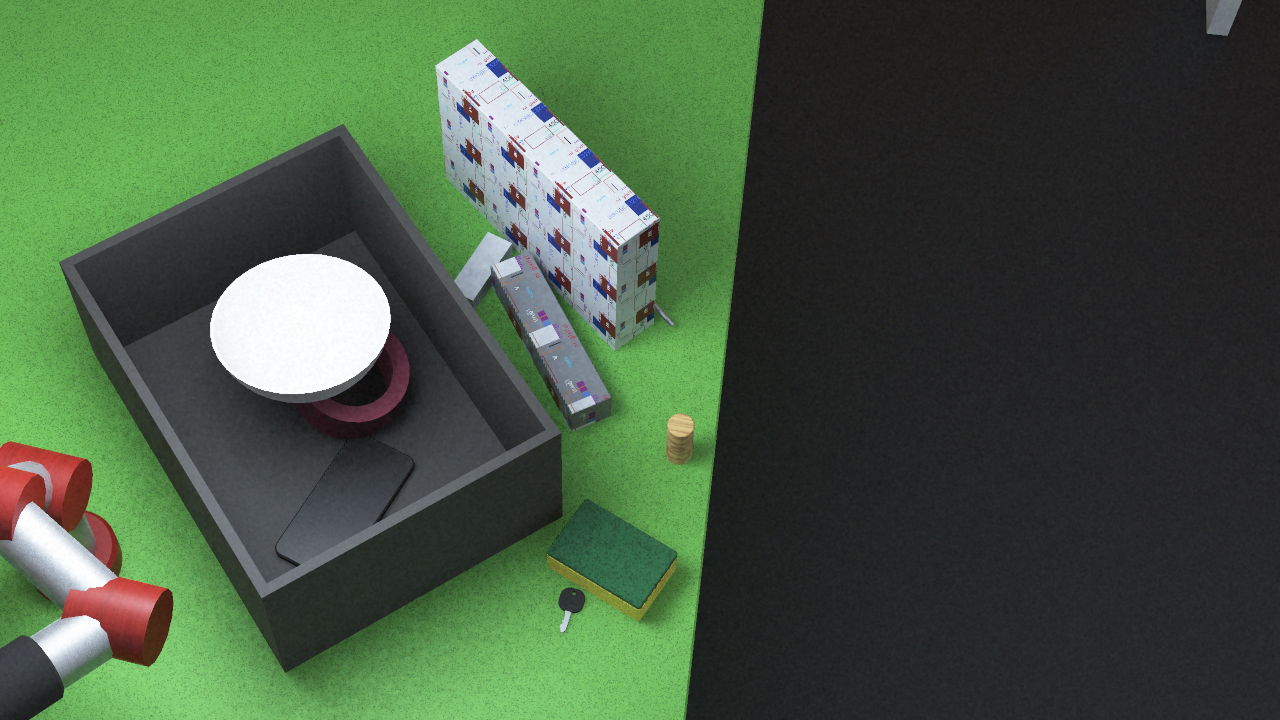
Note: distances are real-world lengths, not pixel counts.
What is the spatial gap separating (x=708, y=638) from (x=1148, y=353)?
73.1cm

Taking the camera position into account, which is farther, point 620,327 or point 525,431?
point 620,327

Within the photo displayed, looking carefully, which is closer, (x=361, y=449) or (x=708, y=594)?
(x=361, y=449)

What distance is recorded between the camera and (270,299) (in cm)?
206.3

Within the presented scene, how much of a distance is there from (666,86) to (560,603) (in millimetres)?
617

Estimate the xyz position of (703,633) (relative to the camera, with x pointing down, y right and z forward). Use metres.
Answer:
(0.341, 0.079, 2.690)

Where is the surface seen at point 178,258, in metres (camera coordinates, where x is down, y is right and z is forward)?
(-0.098, -0.446, 2.089)

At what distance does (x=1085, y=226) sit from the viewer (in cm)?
300.9

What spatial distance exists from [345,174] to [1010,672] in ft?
3.554

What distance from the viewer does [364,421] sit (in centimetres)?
205.4

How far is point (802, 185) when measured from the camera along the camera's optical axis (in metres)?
3.032

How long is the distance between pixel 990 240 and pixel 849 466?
41.3cm

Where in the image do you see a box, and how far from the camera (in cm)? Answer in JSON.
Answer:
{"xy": [551, 341], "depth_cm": 212.6}

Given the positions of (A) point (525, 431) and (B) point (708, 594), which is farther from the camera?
(B) point (708, 594)

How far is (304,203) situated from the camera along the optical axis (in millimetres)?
2138

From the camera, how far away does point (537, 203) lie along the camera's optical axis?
82.61 inches

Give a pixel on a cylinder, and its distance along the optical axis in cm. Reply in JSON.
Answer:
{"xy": [679, 438], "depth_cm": 205.6}

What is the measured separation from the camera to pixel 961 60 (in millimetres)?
3150

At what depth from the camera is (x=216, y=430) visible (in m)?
2.108
